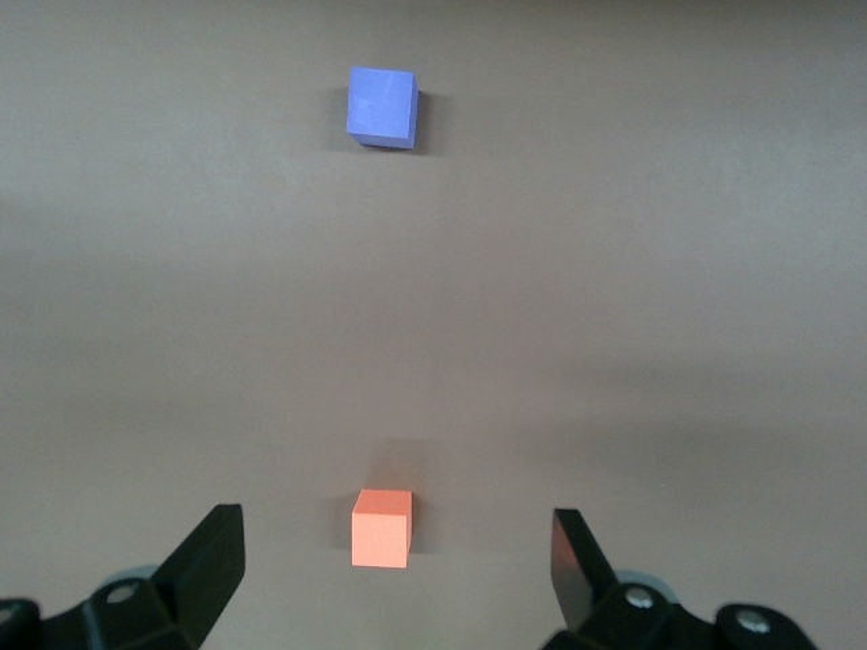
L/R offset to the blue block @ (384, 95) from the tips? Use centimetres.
3.6 left
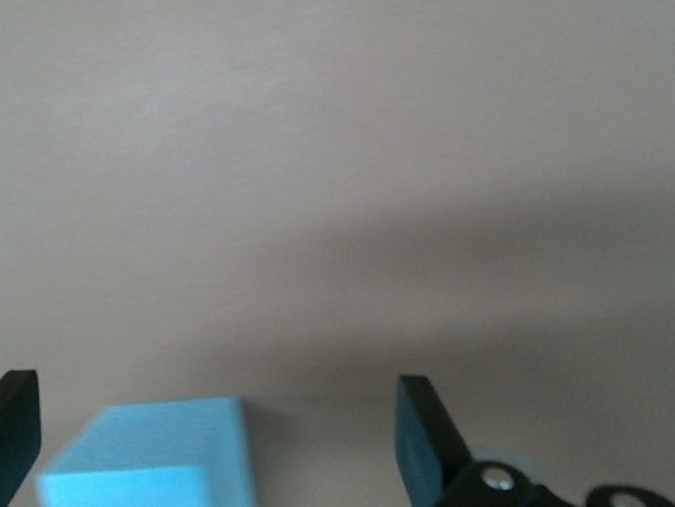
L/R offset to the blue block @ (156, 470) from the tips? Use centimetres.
2.5 left
